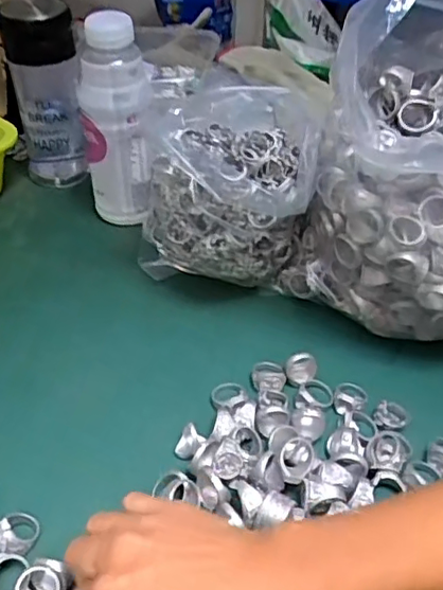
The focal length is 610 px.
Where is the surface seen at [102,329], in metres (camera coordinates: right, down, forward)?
(-0.102, 0.030, 0.524)

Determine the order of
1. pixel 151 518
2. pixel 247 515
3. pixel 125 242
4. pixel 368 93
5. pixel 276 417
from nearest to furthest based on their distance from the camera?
pixel 151 518, pixel 247 515, pixel 276 417, pixel 368 93, pixel 125 242

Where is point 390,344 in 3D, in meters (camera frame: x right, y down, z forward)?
(0.137, 0.040, 0.501)

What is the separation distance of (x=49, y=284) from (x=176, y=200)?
0.16 meters

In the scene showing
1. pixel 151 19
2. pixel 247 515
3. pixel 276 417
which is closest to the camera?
pixel 247 515

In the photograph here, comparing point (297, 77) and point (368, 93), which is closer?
point (368, 93)

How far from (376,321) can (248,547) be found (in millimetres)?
249

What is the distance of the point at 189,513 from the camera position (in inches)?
12.25

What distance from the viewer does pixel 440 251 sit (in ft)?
1.37

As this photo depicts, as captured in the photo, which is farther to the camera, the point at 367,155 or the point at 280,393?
the point at 280,393

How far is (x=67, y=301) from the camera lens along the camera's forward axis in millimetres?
544

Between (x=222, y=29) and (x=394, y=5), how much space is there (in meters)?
1.90

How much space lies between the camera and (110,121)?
0.54 meters

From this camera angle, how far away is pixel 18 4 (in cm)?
55.3

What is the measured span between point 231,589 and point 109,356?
271 mm

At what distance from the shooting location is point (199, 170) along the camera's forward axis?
464 millimetres

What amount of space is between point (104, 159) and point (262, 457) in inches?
12.59

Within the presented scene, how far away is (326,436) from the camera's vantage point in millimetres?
438

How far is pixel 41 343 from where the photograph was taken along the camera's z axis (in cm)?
51.6

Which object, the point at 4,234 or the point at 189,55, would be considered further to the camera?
the point at 189,55

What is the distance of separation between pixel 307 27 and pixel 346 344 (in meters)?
1.53

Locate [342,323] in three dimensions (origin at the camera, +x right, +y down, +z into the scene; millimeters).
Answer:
(101, 24, 514)

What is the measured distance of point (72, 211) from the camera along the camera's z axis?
2.095 feet
